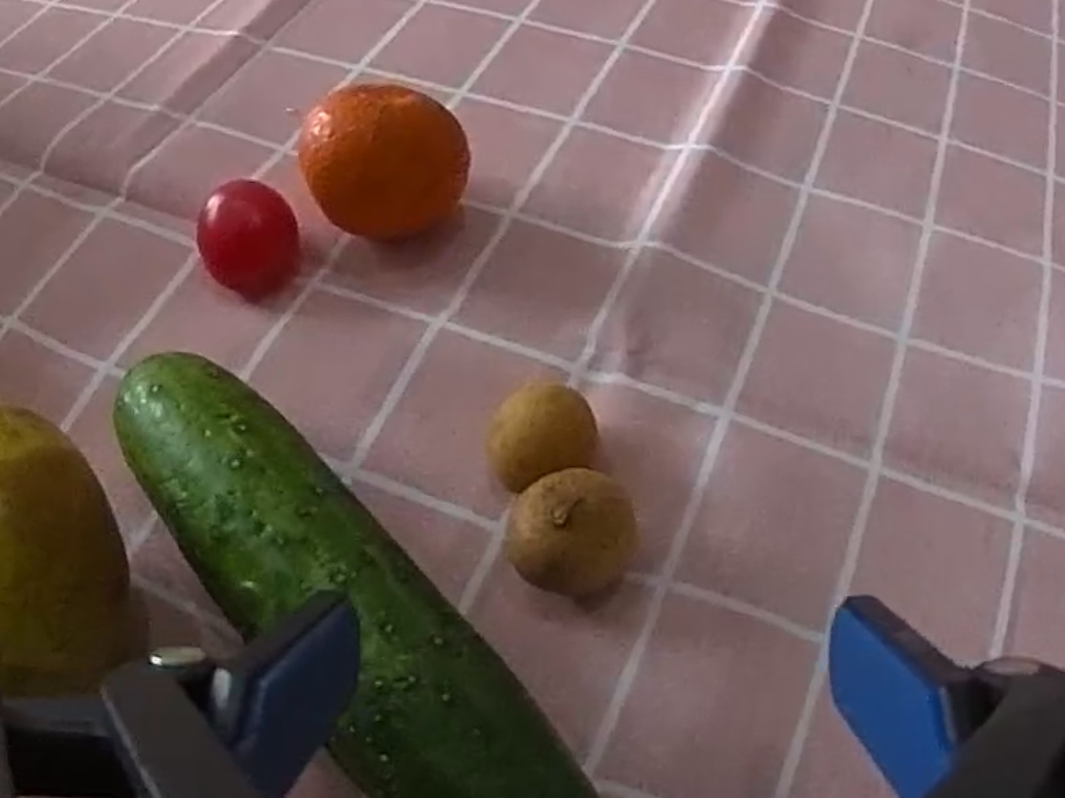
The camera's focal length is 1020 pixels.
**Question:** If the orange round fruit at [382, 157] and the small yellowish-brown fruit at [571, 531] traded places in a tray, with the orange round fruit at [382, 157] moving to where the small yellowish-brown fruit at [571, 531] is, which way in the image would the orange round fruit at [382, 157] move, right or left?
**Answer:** Right.

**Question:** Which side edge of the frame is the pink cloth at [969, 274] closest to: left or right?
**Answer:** Right.

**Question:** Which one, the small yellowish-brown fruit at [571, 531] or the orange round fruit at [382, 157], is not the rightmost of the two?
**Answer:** The orange round fruit.

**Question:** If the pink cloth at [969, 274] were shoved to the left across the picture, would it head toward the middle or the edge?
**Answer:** The middle.

